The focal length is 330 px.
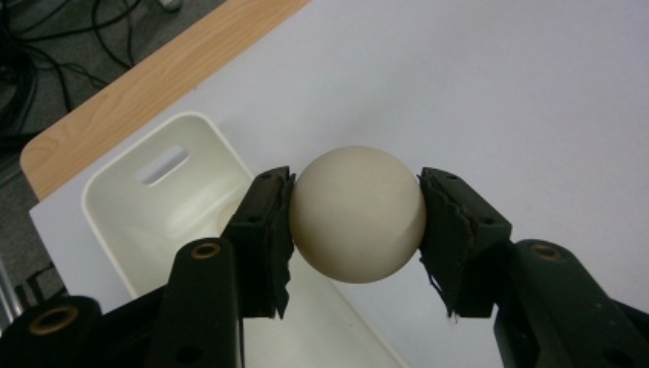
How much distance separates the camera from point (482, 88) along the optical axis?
0.31 metres

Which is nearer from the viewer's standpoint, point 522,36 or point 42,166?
point 522,36

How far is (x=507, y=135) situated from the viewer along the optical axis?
295mm

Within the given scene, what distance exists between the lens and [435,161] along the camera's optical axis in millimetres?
294

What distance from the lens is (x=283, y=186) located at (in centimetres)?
9.9

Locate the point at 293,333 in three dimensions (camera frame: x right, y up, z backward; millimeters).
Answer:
(-25, -117, -260)

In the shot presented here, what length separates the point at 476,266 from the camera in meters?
0.07

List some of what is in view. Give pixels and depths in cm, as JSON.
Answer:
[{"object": "ball", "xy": [355, 213], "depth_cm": 8.6}, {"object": "white bin", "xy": [123, 200], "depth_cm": 24.0}]

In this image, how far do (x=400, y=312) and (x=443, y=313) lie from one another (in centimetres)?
3.2

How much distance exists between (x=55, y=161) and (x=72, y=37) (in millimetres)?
1265

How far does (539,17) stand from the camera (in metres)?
0.33

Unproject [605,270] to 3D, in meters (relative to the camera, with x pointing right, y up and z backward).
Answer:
(0.215, -0.066, -0.252)

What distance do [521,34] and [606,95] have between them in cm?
9.6

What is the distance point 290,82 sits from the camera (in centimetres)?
33.7

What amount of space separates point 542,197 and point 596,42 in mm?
172

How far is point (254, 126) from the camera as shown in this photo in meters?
0.32

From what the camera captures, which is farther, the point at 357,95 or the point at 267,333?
the point at 357,95

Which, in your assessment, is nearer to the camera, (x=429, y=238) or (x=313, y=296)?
(x=429, y=238)
